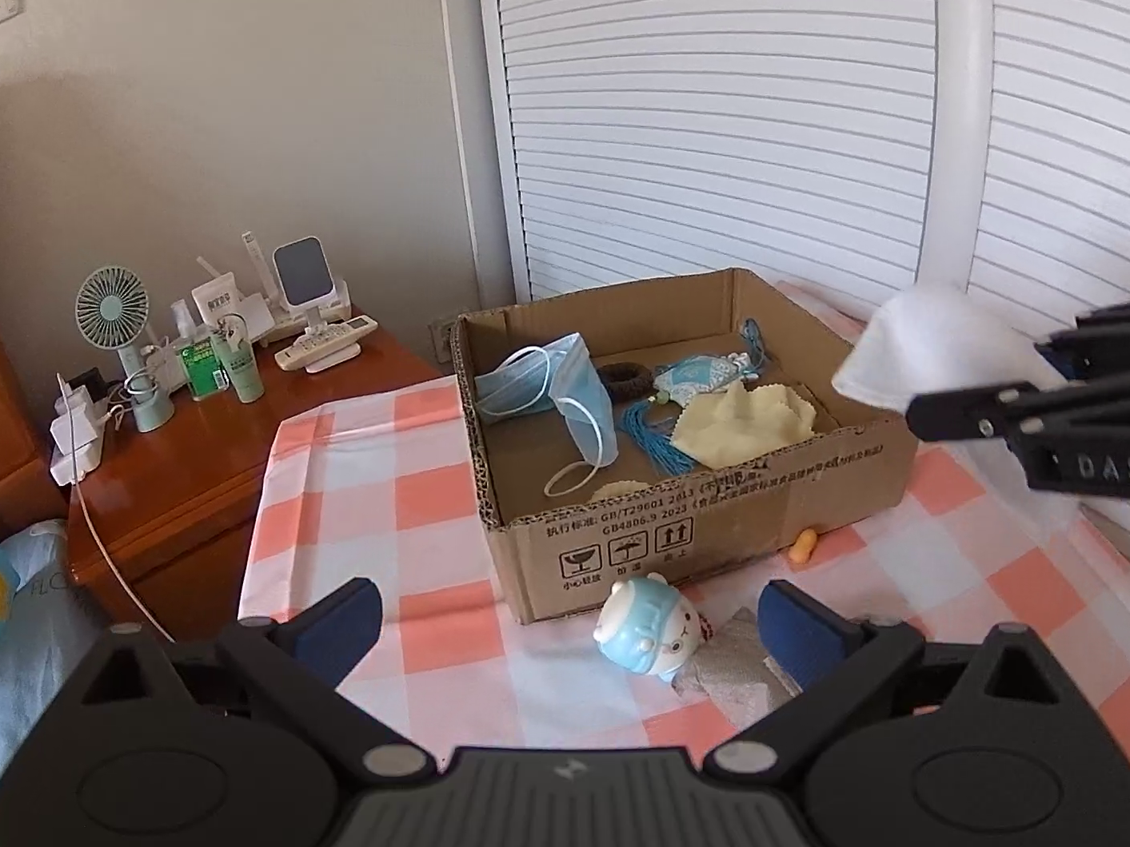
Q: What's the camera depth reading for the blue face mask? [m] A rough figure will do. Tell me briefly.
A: Approximately 0.36 m.
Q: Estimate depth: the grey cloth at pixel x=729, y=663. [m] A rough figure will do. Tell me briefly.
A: That's 0.25 m.
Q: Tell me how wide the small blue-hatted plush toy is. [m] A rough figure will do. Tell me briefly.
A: Just about 0.05 m.
